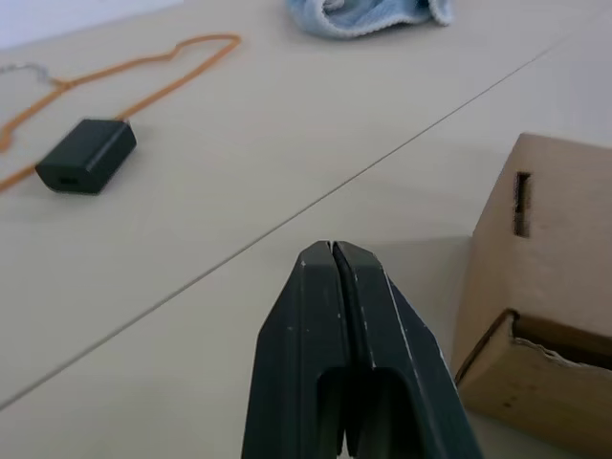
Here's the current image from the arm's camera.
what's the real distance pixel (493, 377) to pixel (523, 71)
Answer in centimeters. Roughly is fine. roughly 32 centimeters
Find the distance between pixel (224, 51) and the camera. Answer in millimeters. roughly 390 millimeters
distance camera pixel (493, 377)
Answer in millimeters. roughly 108 millimeters
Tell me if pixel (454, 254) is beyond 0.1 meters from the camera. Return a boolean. true
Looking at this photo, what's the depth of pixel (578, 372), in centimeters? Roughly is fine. roughly 9 centimeters
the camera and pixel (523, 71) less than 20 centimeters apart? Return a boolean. false
